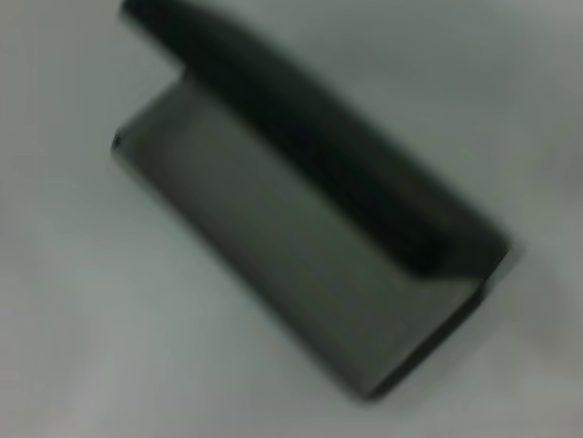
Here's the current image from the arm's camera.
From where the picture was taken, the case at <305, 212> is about thirty-seven centimetres away.
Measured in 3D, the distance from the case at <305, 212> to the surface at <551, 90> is eleven centimetres.
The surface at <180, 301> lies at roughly thirty-seven centimetres from the camera.
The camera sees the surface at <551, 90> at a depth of thirty-seven centimetres.
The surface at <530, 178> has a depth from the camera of thirty-six centimetres.
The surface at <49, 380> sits thirty-eight centimetres from the camera.
